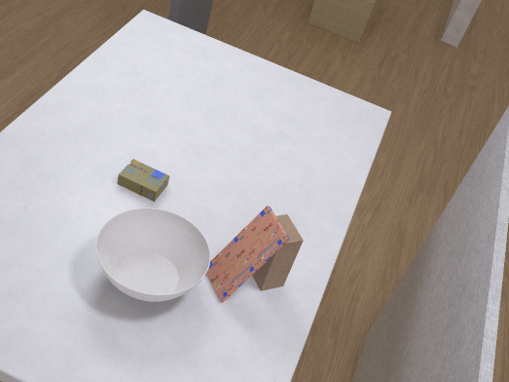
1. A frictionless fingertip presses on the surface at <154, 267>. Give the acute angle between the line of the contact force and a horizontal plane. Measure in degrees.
90
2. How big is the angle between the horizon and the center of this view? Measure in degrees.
41
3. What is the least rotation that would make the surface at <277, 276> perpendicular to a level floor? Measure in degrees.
0
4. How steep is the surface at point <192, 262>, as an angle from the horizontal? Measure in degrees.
54
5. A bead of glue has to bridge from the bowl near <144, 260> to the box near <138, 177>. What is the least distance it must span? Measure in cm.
9.6
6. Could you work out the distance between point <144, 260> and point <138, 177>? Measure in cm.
18.3
